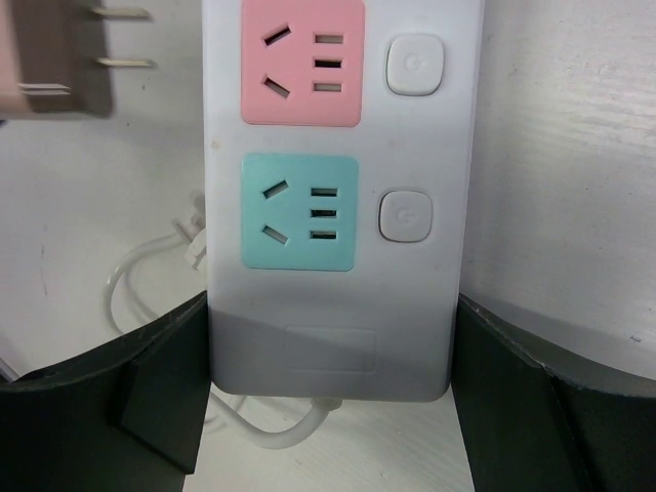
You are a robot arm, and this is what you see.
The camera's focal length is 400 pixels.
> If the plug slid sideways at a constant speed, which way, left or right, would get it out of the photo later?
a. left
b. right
b.
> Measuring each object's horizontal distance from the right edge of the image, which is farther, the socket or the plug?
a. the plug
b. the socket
a.
